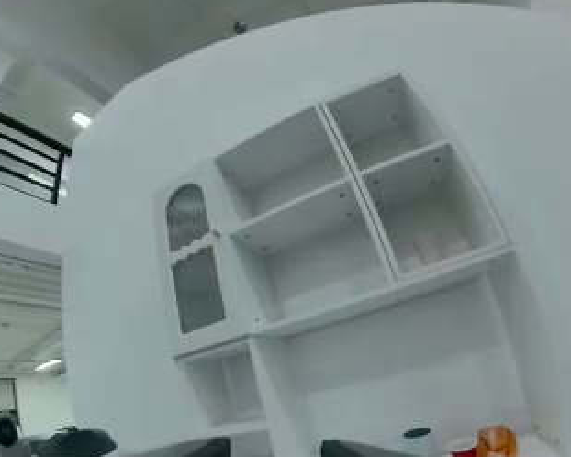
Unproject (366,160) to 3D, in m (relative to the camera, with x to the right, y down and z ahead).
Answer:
(0.297, -0.259, 1.051)

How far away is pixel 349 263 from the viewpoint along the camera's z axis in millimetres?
921

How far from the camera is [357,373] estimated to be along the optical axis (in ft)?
2.549

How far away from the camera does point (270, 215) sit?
830 mm

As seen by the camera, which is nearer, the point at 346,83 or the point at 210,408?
the point at 210,408

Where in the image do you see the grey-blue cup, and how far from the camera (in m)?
(417, 443), 0.510 m

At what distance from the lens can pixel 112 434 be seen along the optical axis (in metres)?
1.064

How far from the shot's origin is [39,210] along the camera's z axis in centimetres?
182.5

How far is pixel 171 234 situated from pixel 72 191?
186.4 centimetres

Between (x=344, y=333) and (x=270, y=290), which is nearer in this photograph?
(x=344, y=333)

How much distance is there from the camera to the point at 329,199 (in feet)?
2.719

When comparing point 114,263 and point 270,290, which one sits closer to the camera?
point 270,290

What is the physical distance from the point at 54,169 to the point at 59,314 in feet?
6.615

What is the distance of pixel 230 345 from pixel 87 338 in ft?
4.286

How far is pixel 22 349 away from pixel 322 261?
6.110 m

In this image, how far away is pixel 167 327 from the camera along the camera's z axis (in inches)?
32.04

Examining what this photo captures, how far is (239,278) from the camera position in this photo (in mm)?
792

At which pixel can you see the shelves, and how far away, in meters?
(322, 250), 0.977 meters

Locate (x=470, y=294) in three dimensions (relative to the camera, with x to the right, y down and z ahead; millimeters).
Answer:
(565, 170, 745)
